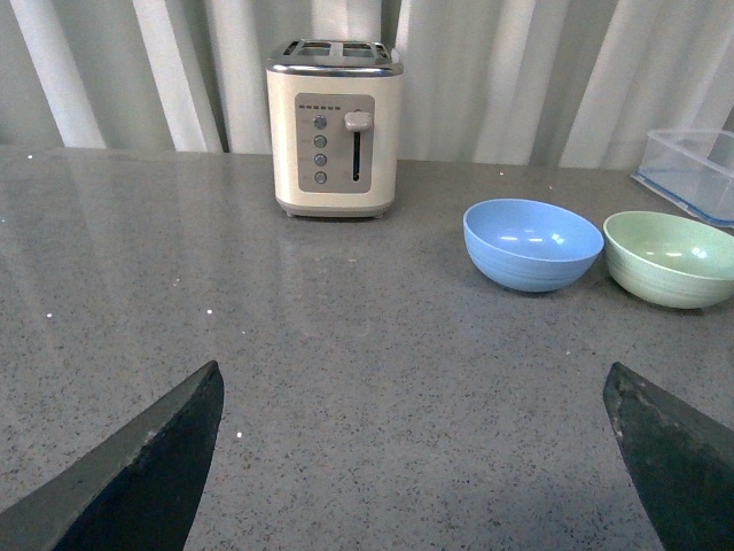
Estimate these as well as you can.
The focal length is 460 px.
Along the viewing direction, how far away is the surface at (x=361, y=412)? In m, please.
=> about 0.321 m
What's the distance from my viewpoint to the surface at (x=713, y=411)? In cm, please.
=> about 33.5 cm
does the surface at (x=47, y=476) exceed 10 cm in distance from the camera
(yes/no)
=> yes
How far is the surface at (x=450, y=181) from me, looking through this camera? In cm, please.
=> about 70.9 cm
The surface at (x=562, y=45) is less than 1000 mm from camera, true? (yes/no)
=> yes
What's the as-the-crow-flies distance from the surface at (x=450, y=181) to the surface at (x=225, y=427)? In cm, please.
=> about 52.7 cm
